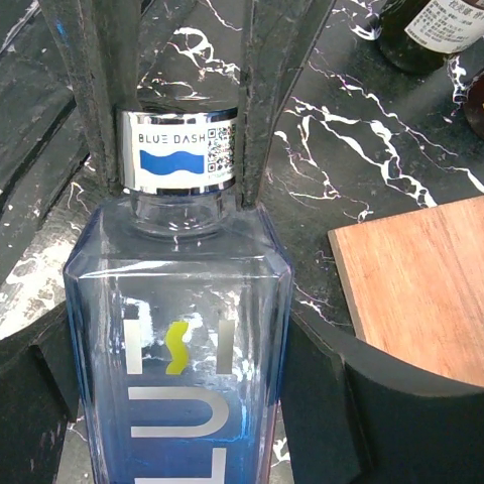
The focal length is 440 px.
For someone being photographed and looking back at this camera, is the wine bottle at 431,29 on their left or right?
Left.

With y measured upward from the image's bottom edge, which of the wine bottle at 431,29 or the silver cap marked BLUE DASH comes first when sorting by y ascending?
The silver cap marked BLUE DASH.

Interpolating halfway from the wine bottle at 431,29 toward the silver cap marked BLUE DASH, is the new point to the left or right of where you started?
Left.

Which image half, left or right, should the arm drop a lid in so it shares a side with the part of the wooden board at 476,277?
Right.

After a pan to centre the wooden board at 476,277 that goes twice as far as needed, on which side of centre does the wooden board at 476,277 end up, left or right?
Left.

